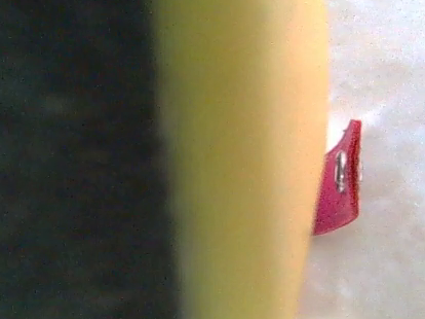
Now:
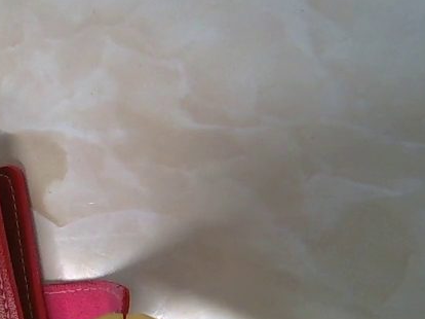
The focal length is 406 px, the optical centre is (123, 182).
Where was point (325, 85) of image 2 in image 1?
out of view
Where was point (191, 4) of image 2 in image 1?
out of view
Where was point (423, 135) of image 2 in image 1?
out of view
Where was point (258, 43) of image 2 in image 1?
out of view
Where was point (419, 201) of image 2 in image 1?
out of view
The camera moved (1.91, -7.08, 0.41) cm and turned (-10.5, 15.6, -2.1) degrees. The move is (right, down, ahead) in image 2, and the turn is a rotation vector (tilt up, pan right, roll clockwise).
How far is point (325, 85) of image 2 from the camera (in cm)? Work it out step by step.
In image 1: out of view, so can't triangulate
Depth by eye: about 10.3 cm
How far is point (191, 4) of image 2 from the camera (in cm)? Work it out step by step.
In image 1: out of view, so can't triangulate
Depth by eye: about 11.2 cm
